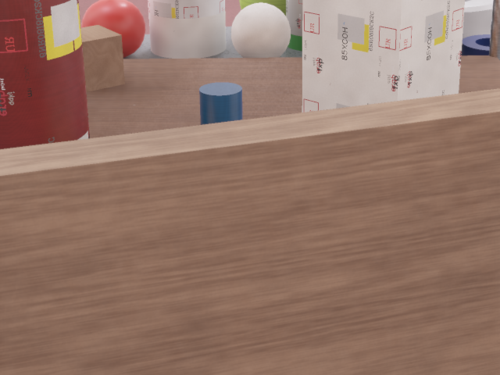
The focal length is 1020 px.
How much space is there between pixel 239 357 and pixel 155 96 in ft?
1.76

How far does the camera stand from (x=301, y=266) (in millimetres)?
313

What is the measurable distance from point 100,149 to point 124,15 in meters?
0.70

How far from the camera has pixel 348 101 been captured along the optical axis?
2.067ft

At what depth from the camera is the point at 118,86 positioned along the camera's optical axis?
2.824 feet

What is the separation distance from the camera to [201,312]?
1.012 ft

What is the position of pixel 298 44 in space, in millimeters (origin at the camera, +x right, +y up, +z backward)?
(48, 142, -1013)

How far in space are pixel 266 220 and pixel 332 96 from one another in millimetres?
344

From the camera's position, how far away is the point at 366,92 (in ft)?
2.03

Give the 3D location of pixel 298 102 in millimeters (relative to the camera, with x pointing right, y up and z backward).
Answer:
(38, 68, -814)

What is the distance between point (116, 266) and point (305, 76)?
0.37 metres

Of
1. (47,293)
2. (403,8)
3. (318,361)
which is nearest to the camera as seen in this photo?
(47,293)

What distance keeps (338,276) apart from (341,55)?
0.32 meters

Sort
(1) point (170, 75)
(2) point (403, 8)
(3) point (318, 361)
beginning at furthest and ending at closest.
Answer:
(1) point (170, 75) > (2) point (403, 8) > (3) point (318, 361)

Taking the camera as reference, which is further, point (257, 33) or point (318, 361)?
point (257, 33)

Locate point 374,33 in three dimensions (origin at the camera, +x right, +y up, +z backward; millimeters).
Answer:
(73, 91, -601)

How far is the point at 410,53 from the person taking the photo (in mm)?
602

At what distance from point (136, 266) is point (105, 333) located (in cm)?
2.3

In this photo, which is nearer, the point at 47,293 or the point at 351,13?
the point at 47,293

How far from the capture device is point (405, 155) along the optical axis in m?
0.31

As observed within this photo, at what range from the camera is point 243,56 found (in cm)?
96.4

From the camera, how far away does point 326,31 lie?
0.62 meters
